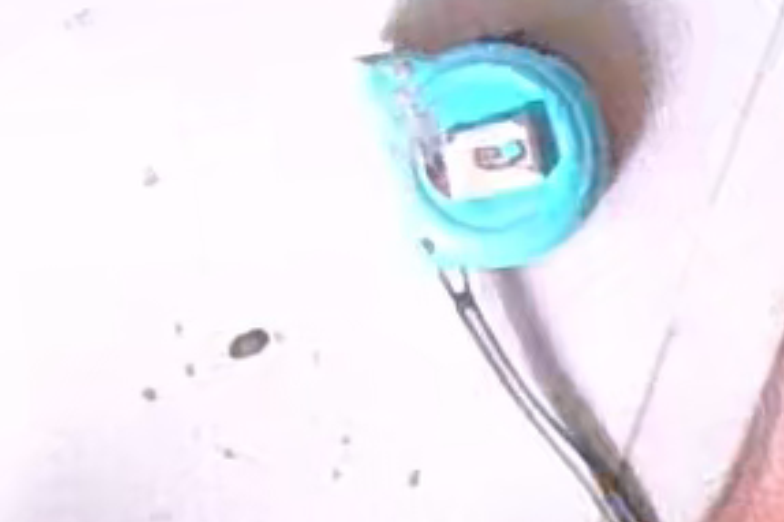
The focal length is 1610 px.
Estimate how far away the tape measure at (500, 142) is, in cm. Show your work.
Opposite edges: (381, 150), (611, 152)
True size ~ 6.9 cm
Size in the image = sqrt((611 - 381)**2 + (152 - 150)**2) = 230 px
Distance from the camera = focal length * true size / size in the image = 1610 * 6.9 / 230 = 48.3 cm
